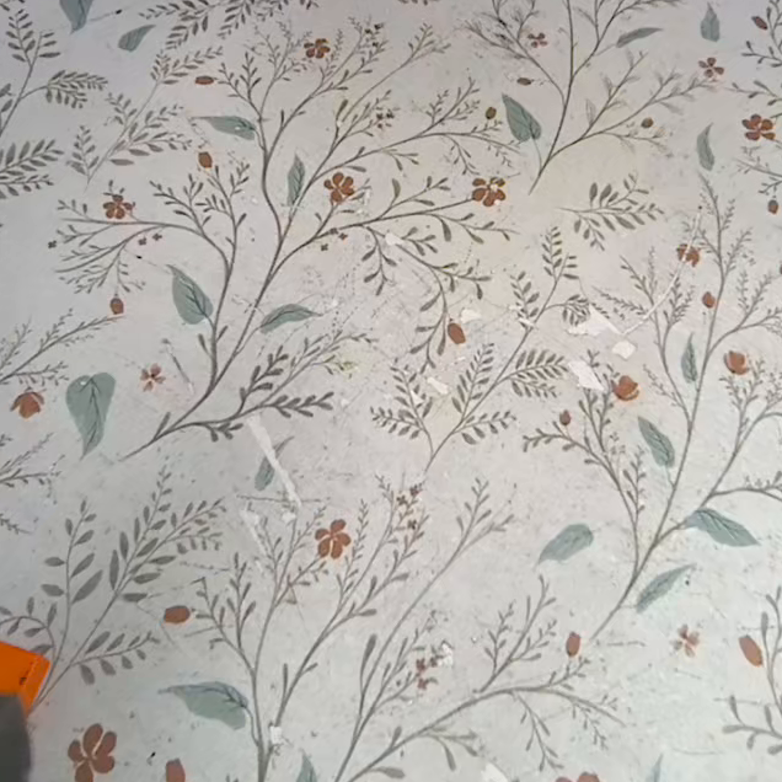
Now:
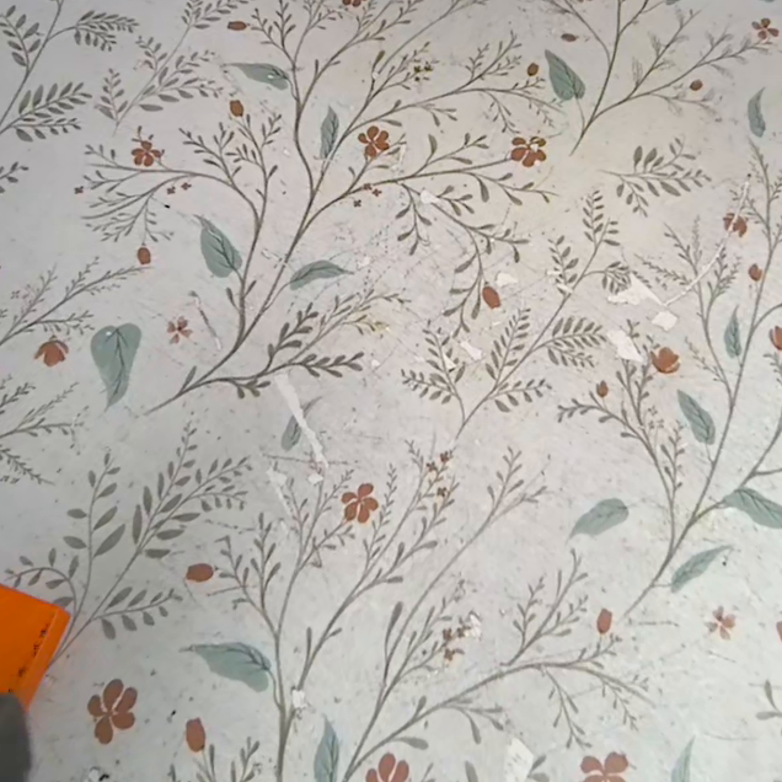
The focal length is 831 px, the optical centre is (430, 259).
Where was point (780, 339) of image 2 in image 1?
[734, 363]
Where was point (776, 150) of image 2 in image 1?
[725, 182]
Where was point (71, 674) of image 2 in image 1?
[51, 721]
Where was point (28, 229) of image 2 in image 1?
[3, 284]
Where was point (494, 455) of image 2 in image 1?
[463, 487]
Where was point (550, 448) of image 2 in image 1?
[516, 477]
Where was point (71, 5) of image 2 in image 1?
[42, 65]
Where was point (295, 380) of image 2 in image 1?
[267, 422]
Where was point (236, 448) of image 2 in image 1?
[210, 490]
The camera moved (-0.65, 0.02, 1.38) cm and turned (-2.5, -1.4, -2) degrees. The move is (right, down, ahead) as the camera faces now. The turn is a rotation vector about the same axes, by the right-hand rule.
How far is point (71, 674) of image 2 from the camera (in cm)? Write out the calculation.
In image 1: (51, 721)
Lens distortion: small, but non-square pixels can throw off triangulation
Depth by eye ≈ 28.0 cm
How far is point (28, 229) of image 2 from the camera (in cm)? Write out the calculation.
In image 1: (3, 284)
Lens distortion: small
With the camera's turn undone = (3, 284) rotated by (2.5, 1.4, 2) degrees = (28, 233)
Shift in y = 233 - 229 = 4 px, too small to triangulate
Depth by eye ≈ 35.6 cm
